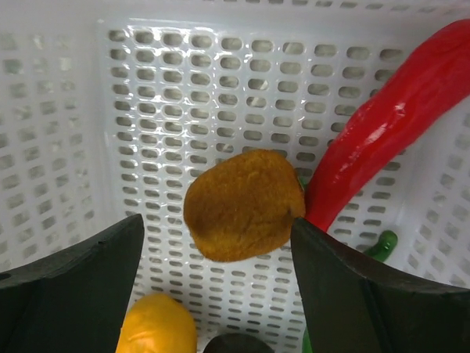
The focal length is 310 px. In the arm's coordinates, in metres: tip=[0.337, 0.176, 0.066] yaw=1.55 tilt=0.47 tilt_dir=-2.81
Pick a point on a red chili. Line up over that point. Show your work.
Red chili: at (431, 82)
Going straight down, the gripper lands at: (215, 220)
Gap right in the picture ≈ 0.088 m
Gap up in the picture ≈ 0.065 m
Picture right, in the arm's axes = (cos(yaw), sin(yaw)) = (cos(1.55), sin(1.55)) = (0.021, 1.000)
Picture up, in the arm's axes = (-sin(yaw), cos(yaw)) = (-1.000, 0.021)
Move = gap right · picture right + gap up · picture up = 0.088 · (0.021, 1.000) + 0.065 · (-1.000, 0.021) = (-0.063, 0.089) m
Target = tip + move = (0.337, 0.176) + (-0.063, 0.089) = (0.274, 0.265) m
Distance to move = √((-0.063)² + 0.089²) = 0.109 m
Already lined up (within 0.02 m)? 0.109 ≥ 0.02, so no
